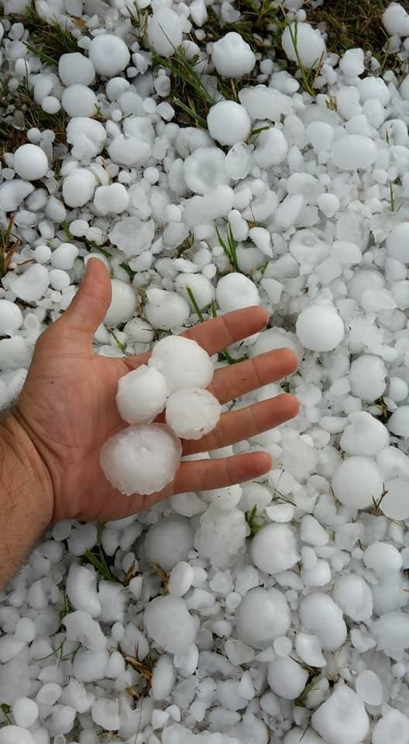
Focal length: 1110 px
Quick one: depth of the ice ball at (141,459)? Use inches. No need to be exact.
26 in or so.
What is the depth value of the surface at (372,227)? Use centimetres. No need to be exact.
The surface at (372,227) sits about 78 cm away.
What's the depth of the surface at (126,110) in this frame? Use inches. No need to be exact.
Roughly 32 in from the viewpoint.
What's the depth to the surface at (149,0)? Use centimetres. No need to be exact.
The camera is 82 cm from the surface at (149,0).
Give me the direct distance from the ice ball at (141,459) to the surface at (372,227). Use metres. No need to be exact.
About 0.25 m, straight-line.
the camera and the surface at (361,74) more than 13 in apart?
Yes
